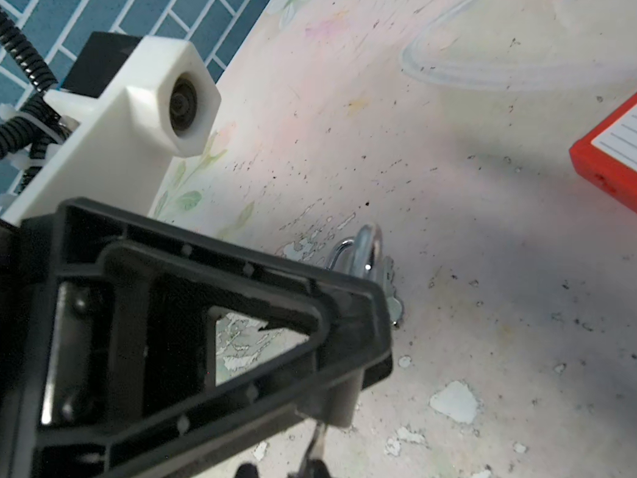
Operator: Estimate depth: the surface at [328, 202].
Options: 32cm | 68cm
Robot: 32cm
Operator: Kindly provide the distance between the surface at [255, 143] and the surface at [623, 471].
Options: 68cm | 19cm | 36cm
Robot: 36cm
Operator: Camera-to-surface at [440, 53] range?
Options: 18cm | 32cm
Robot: 32cm
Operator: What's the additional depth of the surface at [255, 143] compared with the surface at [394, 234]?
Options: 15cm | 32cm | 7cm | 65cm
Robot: 15cm
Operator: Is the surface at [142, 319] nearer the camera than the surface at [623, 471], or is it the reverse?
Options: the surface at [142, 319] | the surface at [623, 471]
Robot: the surface at [142, 319]
